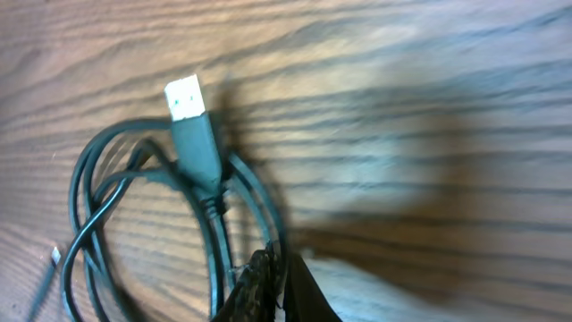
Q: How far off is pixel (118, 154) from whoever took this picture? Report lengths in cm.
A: 15 centimeters or so.
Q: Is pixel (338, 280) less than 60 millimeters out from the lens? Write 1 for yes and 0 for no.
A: 0
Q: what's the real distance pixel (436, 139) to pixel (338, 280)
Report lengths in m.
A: Approximately 0.06 meters.
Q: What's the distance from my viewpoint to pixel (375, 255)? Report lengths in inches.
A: That's 4 inches.
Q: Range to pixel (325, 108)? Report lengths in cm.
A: Looks like 10 centimeters.
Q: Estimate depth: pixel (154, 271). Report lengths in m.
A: 0.15 meters from the camera.
